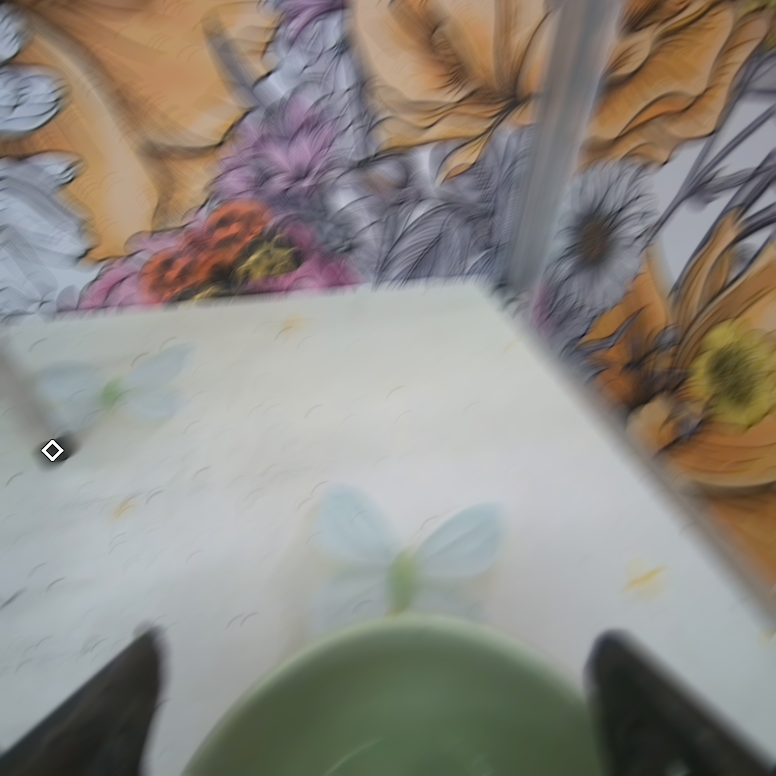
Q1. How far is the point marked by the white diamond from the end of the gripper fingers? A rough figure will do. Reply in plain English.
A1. From the fingertips, the distance to the point marked by the white diamond comes to 256 mm.

